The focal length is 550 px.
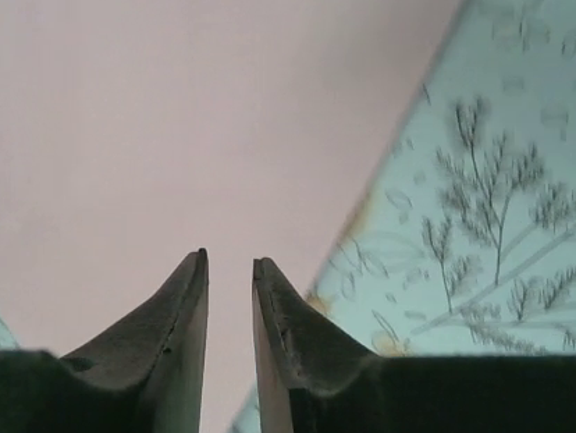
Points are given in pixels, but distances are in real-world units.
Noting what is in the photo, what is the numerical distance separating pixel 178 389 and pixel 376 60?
14.8 cm

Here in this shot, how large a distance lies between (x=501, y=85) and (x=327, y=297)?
10.5 cm

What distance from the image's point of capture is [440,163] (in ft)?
0.62

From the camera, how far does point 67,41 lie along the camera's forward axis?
0.27 metres

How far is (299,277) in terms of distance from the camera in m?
0.24

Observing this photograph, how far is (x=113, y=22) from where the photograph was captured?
0.827ft

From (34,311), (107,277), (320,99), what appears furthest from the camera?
(34,311)

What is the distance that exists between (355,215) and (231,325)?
9.1cm

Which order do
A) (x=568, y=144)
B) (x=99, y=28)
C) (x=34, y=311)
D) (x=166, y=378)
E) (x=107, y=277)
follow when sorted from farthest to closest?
(x=34, y=311) → (x=107, y=277) → (x=99, y=28) → (x=568, y=144) → (x=166, y=378)

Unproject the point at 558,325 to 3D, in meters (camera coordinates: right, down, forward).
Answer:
(0.087, 0.035, 0.185)

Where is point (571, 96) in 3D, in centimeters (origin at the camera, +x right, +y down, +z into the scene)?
(8.2, -3.5, 16.5)

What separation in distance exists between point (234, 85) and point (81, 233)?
14.5cm

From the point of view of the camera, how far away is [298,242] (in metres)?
0.23

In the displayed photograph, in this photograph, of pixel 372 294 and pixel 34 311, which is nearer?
pixel 372 294

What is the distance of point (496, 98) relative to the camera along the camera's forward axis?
0.576 feet

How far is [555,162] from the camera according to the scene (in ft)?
0.56

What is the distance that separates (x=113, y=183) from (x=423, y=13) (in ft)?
0.58

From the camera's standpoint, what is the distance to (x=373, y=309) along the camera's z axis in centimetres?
22.1

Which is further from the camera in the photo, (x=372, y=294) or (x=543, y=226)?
(x=372, y=294)

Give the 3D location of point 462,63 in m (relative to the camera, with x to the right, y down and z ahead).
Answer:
(0.055, -0.049, 0.178)

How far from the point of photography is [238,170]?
0.24 meters

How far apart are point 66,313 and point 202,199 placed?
6.06 inches

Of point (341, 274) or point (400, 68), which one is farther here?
point (341, 274)
